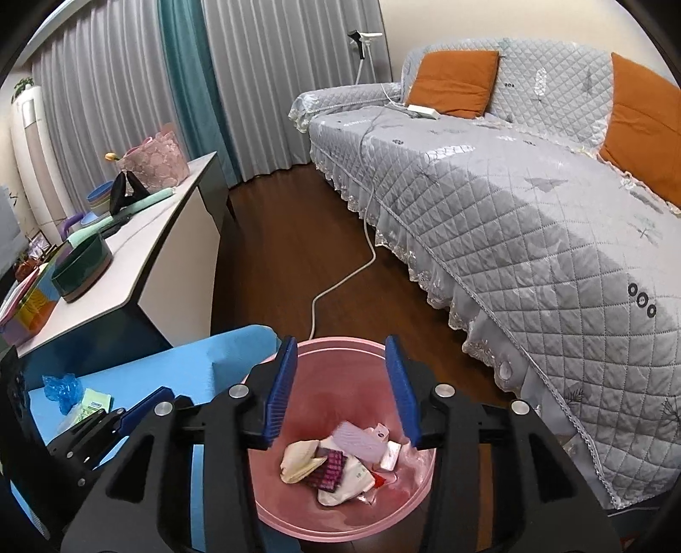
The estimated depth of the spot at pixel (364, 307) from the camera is 746 millimetres.
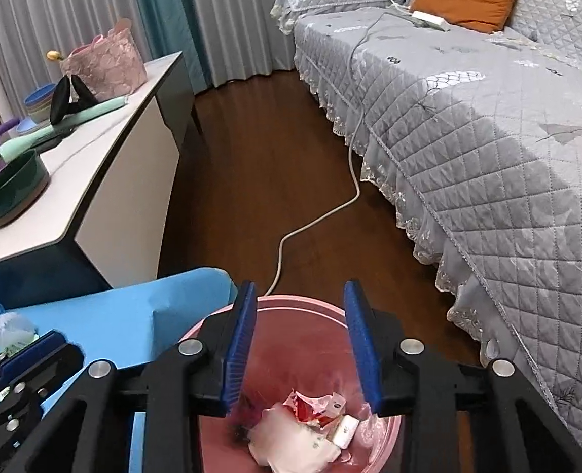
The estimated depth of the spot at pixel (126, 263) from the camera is 436 millimetres.
